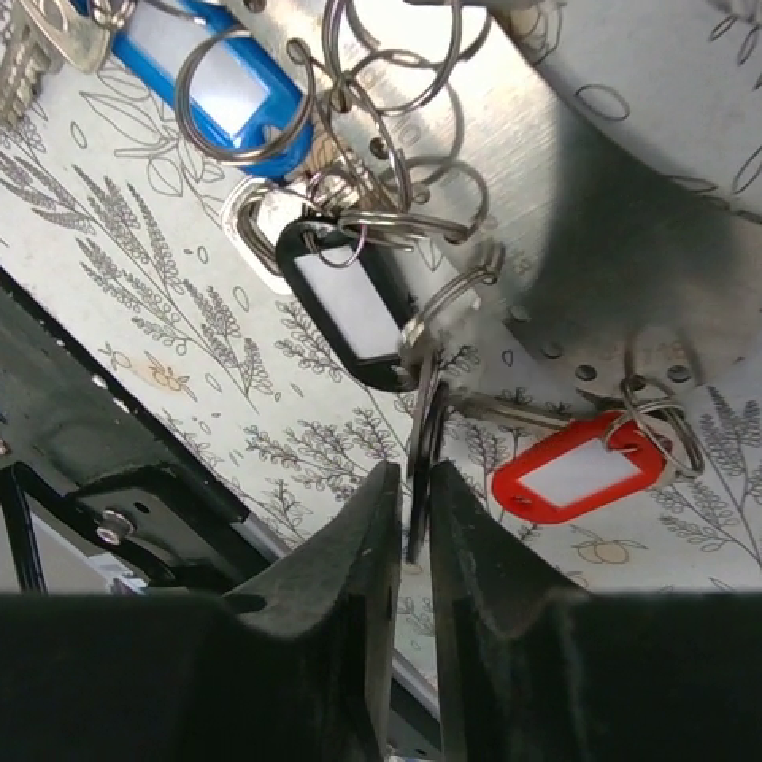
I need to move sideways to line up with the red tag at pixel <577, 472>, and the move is 38 mm to the right.
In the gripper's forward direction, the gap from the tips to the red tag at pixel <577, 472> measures 7 mm.
